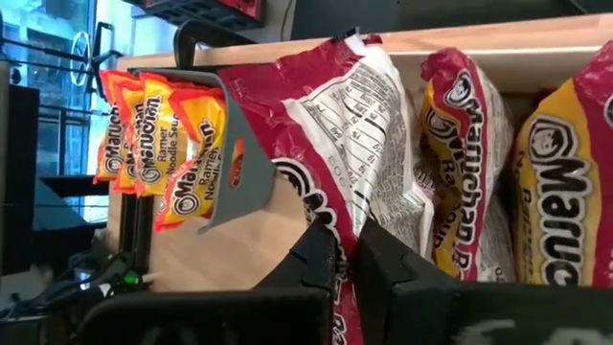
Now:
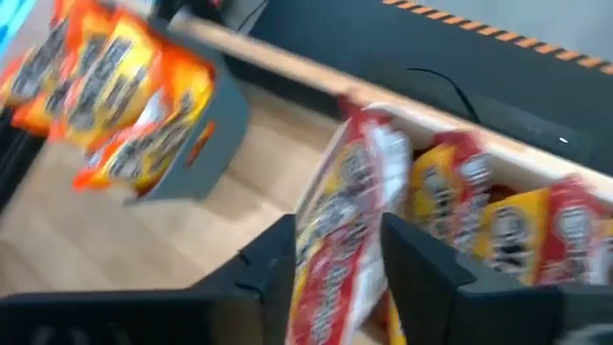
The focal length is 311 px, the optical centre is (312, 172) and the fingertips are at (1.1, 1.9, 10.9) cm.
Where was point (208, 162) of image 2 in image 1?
[254, 173]
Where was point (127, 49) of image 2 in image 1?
[159, 103]
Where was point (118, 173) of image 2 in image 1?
[182, 208]
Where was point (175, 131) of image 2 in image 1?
[210, 158]
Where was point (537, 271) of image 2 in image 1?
[604, 189]
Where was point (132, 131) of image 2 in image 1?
[180, 171]
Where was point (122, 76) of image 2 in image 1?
[162, 128]
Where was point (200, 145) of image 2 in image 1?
[237, 162]
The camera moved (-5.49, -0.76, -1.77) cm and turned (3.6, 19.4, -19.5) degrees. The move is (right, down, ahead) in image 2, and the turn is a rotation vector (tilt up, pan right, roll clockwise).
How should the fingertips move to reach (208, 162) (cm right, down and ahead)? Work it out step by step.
Same point in image 1: (254, 173)
Lens distortion: small
Corrected for the turn = (254, 173) rotated by (-3.6, -19.4, 19.5) degrees = (135, 152)
Shift in x = 135 - 208 = -73 px
Pixels from centre = 135 - 312 = -177 px
Depth = (focal length · move right - pixels from centre · move ahead) / shift = (311 · (-5.49) - (-177) · (-1.77)) / (-73) = (-1707.39 - 313.29) / (-73) = -2020.68 / (-73) = 27.7 cm
Right of the camera = (x - centre x) · depth / focal length = (208 - 312) · 27.7 / 311 = -9.3 cm
Down from the camera = (y - centre y) · depth / focal length = (162 - 172) · 27.7 / 311 = -0.9 cm
Offset = (right, down, depth) - fingertips = (-9.3, -0.9, 27.7) - (1.1, 1.9, 10.9) = (-10.4, -2.8, 16.8) cm
Between the fingers? no
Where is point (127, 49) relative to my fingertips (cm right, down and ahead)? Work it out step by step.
Same point in image 1: (159, 103)
Lens distortion: small
Corrected for the turn = (159, 103) rotated by (-3.6, -19.4, 19.5) degrees = (43, 30)
Shift in x = 43 - 127 = -84 px
Pixels from centre = 43 - 312 = -269 px
Depth = (focal length · move right - pixels from centre · move ahead) / shift = (311 · (-5.49) - (-269) · (-1.77)) / (-84) = (-1707.39 - 476.13) / (-84) = -2183.52 / (-84) = 26.0 cm
Right of the camera ≈ -15.6 cm
Down from the camera ≈ -10.5 cm
Offset = (right, down, depth) - fingertips = (-15.6, -10.5, 26.0) - (1.1, 1.9, 10.9) = (-16.7, -12.4, 15.1) cm
Between the fingers? no
